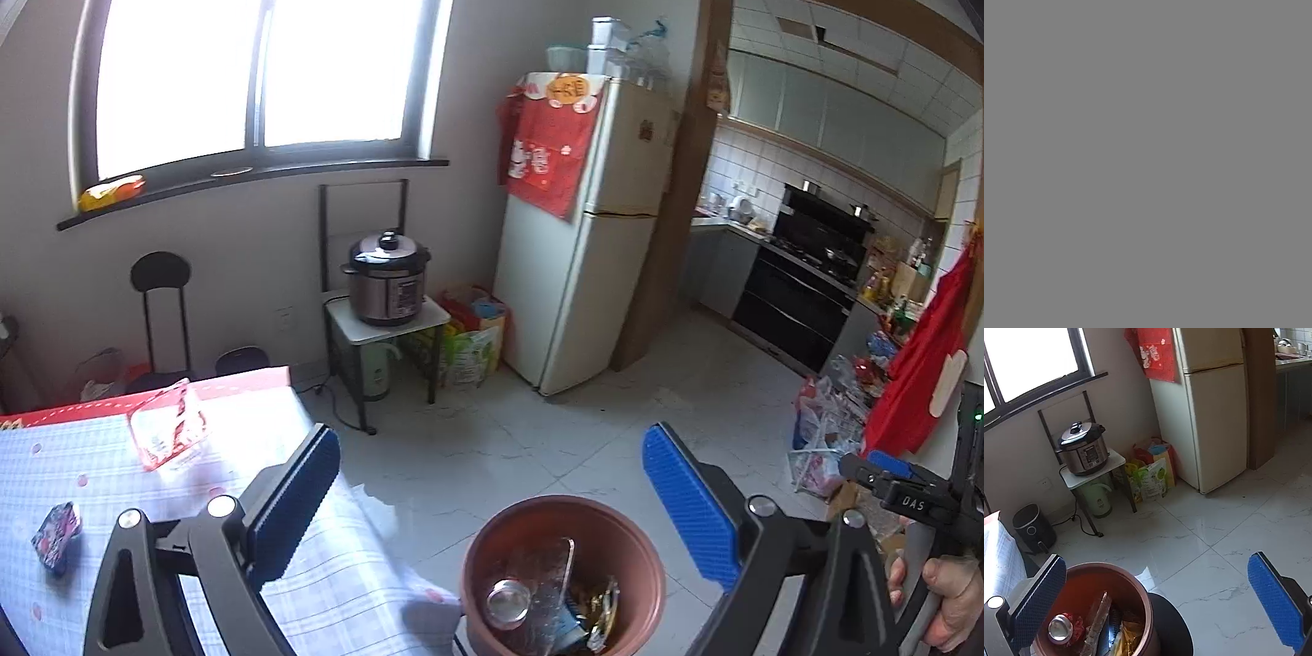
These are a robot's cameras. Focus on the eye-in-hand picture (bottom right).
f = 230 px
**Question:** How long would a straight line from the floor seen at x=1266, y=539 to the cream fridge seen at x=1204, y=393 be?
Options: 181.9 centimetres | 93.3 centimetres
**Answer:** 93.3 centimetres

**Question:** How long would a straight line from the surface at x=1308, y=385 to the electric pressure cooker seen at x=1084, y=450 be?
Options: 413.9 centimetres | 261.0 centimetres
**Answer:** 261.0 centimetres

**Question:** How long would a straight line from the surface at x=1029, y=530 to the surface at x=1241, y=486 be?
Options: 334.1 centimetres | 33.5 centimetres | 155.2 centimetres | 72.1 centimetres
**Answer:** 155.2 centimetres

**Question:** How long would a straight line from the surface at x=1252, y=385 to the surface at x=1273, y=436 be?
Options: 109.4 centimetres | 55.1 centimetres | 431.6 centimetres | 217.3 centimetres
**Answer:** 55.1 centimetres

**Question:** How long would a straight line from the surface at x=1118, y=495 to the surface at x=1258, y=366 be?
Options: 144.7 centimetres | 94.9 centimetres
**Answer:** 144.7 centimetres

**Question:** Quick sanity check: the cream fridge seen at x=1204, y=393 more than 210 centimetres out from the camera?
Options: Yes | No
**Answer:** No

